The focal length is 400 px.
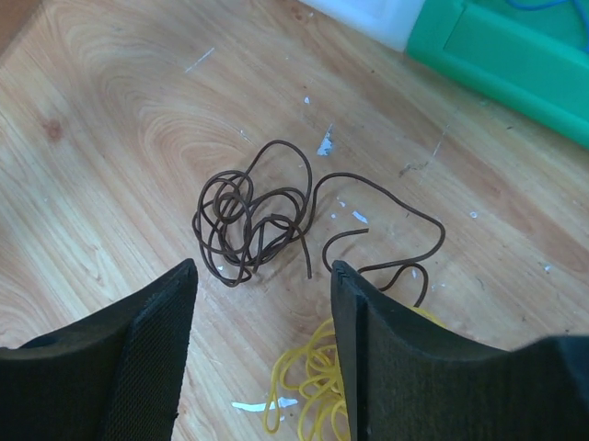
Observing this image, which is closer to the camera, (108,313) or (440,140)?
(108,313)

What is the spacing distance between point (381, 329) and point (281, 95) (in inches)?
6.57

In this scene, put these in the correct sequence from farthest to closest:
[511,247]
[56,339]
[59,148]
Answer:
[59,148], [511,247], [56,339]

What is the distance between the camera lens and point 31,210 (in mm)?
240

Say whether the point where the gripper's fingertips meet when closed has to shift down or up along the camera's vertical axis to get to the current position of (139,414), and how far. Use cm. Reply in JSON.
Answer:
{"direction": "down", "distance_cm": 2.5}

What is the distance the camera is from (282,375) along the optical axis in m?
0.200

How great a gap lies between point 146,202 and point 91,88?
0.086 m

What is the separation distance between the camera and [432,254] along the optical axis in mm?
195

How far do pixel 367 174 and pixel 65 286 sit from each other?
186mm

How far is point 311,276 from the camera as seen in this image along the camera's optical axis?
204 millimetres

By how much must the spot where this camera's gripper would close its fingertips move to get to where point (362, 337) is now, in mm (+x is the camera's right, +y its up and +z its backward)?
(27, -9, 54)

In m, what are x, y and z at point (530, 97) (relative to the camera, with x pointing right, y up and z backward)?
(0.097, 0.050, -0.164)

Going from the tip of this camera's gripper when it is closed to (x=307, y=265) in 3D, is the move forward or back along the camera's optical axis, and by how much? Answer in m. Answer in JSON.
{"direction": "forward", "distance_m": 0.047}

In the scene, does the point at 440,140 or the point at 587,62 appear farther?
the point at 440,140

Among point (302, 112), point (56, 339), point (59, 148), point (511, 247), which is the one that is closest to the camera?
point (56, 339)

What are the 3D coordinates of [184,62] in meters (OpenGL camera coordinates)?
(-0.066, 0.095, -0.233)

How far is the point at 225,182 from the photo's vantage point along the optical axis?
218 millimetres

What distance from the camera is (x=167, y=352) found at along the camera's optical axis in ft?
0.349

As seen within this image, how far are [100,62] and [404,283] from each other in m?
0.225

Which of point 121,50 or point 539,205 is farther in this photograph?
point 121,50

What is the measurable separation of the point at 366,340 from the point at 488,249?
0.413 feet

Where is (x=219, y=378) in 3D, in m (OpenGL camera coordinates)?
(-0.039, -0.083, -0.206)

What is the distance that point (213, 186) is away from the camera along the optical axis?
220 millimetres

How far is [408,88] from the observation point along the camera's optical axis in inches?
8.15

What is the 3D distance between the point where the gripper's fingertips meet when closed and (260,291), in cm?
6.2

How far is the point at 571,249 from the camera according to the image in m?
0.184
